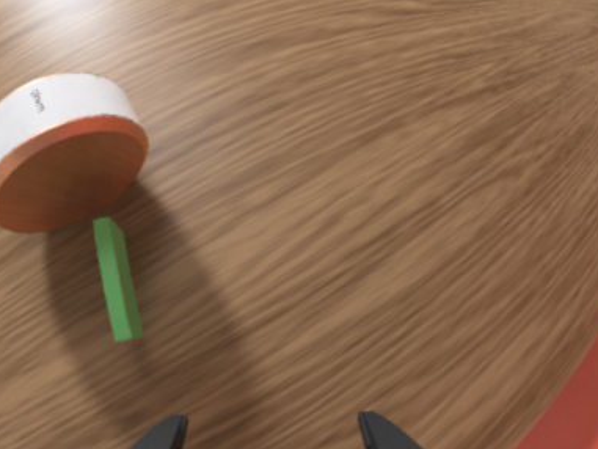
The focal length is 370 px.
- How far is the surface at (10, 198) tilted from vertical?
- 0 deg.
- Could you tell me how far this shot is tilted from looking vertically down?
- 20 deg.
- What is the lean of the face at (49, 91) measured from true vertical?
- 73 deg.
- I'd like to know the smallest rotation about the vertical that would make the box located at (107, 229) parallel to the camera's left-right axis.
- 74 deg.
